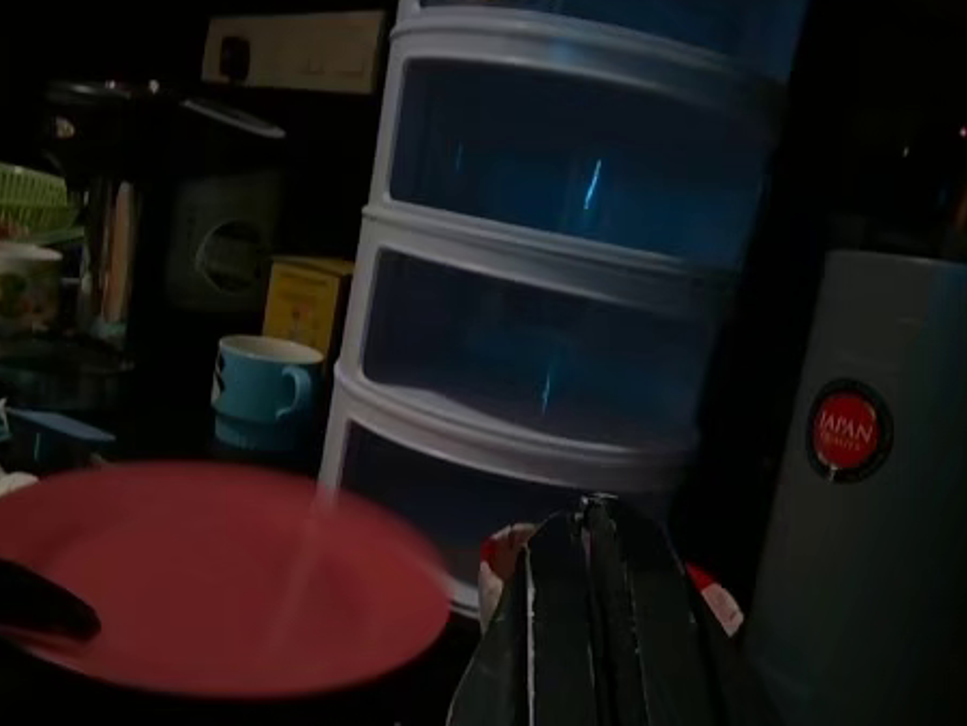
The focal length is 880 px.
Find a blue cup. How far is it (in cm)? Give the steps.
Position in the image: (268, 378)
Edge pixels: (214, 386), (316, 403)
Span in pixels = sqrt((316 - 214)^2 + (403 - 386)^2) = 103 px
Physical span ≈ 8.4 cm
Distance from the camera = focal length * physical span / span in pixels = 880 * 8.4 / 103 = 71.8 cm
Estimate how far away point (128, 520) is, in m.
0.443
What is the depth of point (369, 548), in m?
0.468
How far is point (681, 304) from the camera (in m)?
0.457
